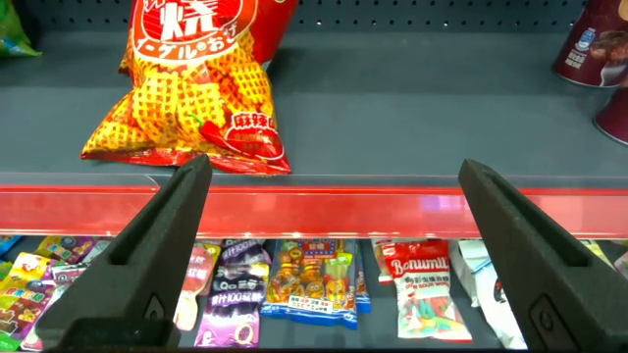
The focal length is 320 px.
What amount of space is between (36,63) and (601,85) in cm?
66.3

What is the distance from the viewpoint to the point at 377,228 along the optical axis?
0.246m

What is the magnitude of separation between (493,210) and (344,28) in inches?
16.23

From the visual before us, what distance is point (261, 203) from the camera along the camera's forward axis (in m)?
0.240

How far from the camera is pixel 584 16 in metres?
0.324

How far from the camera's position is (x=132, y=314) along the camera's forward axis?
0.218 feet

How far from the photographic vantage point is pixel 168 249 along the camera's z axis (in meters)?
0.087

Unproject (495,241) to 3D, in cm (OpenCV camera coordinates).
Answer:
(5.9, 2.0, 10.2)

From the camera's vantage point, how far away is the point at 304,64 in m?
0.380

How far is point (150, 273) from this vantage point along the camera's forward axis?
0.076m

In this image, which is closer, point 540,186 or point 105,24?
point 540,186

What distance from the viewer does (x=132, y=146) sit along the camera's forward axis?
247 millimetres

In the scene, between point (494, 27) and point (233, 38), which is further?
point (494, 27)

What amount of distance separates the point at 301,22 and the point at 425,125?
26.1 centimetres

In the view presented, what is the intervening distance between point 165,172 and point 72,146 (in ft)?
0.350

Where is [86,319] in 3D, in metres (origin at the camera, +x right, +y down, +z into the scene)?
(-0.044, 0.027, 0.062)

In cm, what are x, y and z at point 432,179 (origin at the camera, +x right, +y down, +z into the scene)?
(8.9, -0.1, 23.7)

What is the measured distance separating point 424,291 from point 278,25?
1.626 feet

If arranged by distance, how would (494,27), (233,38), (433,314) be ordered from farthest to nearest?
(433,314), (494,27), (233,38)

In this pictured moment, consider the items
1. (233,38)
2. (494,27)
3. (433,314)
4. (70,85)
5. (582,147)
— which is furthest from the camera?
(433,314)

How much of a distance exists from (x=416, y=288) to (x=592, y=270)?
0.536 meters

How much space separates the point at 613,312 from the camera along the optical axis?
0.065 meters

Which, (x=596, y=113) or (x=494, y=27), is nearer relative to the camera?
(x=596, y=113)
